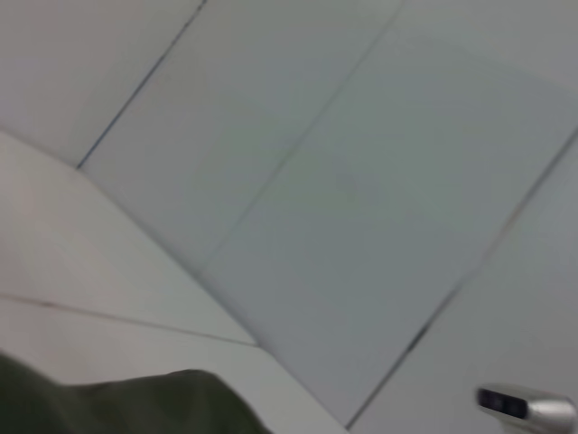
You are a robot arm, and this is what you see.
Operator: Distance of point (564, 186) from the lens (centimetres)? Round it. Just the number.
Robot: 77
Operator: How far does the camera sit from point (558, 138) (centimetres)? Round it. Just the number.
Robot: 79
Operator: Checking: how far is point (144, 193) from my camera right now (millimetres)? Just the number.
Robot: 1049
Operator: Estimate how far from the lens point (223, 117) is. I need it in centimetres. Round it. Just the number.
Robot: 102
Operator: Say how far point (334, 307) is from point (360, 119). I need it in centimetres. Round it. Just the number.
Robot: 31
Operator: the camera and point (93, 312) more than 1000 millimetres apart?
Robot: no
